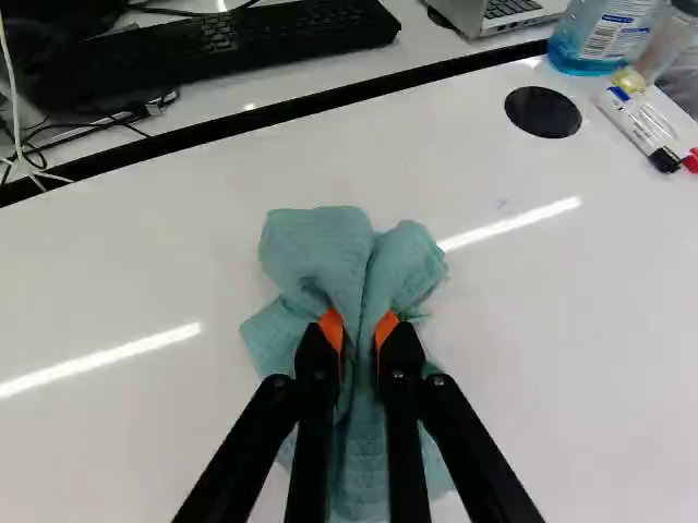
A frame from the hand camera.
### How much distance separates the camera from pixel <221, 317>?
21.5 centimeters

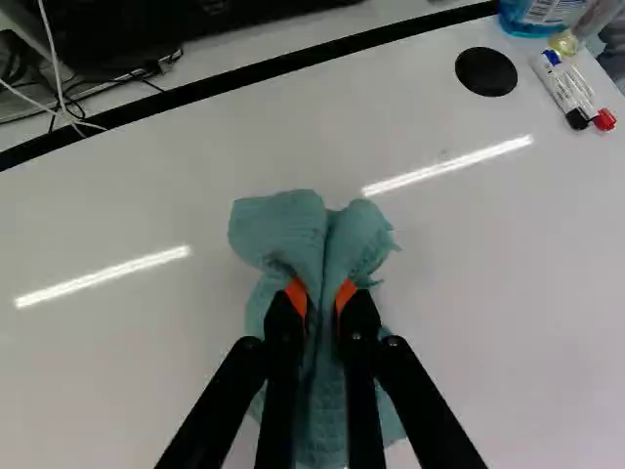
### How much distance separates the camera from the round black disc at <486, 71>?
32.6 centimeters

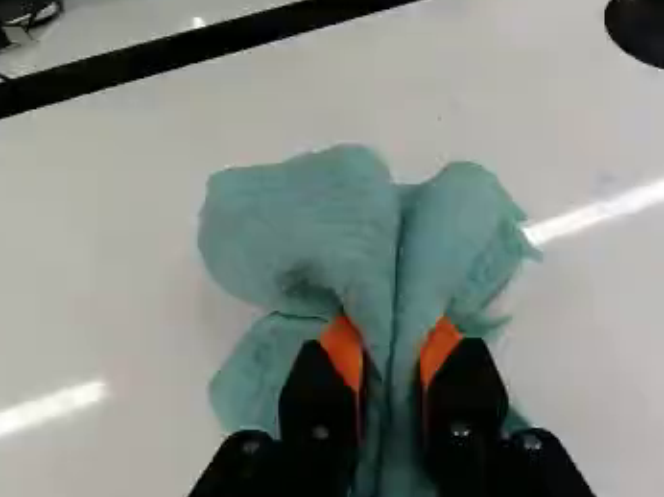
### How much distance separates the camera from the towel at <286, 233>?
15.3 centimeters

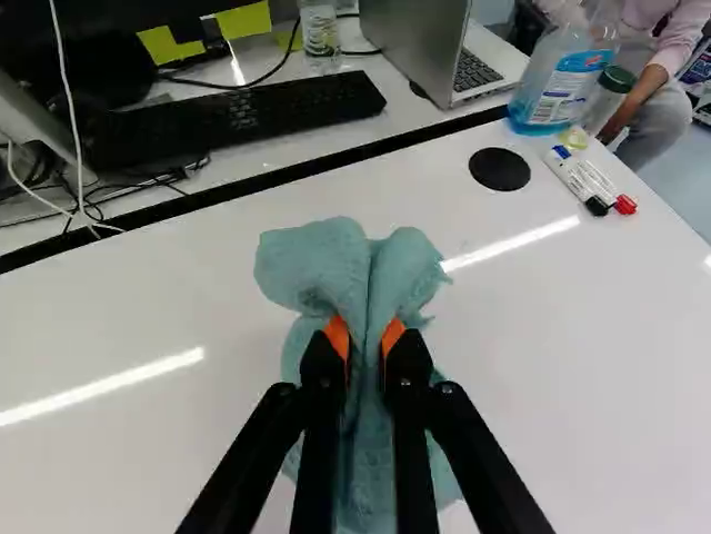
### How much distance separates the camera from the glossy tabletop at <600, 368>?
27.4 centimeters

